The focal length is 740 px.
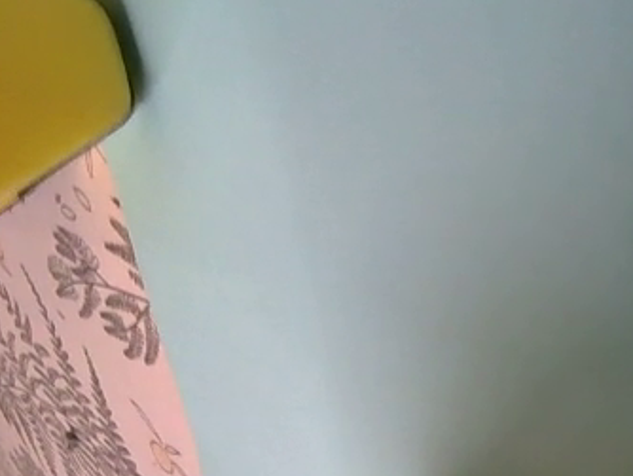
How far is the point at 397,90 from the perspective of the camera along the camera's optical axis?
64 mm

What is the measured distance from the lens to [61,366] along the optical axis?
193mm

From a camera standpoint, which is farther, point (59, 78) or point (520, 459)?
point (59, 78)

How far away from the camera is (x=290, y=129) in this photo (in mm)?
79

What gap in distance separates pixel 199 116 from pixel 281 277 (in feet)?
0.07

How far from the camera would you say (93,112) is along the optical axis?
9.6 cm

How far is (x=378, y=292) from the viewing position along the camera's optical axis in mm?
77

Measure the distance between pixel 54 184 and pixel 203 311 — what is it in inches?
1.90

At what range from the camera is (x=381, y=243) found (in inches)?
2.88

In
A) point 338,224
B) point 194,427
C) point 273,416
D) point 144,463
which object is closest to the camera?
point 338,224

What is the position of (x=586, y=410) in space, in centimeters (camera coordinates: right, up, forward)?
(2.3, -1.5, 6.0)

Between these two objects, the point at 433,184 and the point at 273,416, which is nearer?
the point at 433,184

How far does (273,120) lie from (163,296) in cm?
5.1

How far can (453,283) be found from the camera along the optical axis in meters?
0.07

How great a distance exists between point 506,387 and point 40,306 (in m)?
0.14

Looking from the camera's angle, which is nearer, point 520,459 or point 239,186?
point 520,459

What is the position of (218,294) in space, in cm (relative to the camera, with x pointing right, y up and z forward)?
(-1.3, -0.8, 10.6)

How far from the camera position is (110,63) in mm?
97

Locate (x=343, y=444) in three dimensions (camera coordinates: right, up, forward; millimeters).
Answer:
(4, -27, 94)

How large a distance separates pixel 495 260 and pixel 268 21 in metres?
0.03

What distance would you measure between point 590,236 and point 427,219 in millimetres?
17

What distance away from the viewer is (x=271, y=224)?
0.290ft

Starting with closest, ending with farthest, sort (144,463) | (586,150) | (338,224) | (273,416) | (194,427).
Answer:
(586,150), (338,224), (273,416), (194,427), (144,463)
